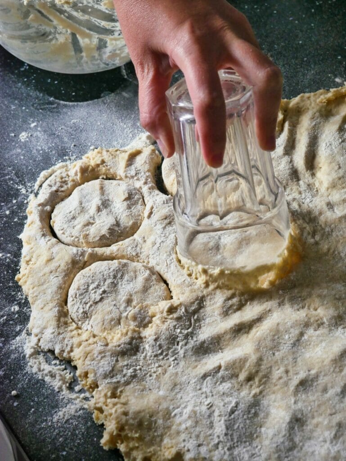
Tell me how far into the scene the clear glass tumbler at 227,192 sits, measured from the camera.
21.6 inches
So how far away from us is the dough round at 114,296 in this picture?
21.4 inches
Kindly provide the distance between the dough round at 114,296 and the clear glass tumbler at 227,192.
4.1 inches
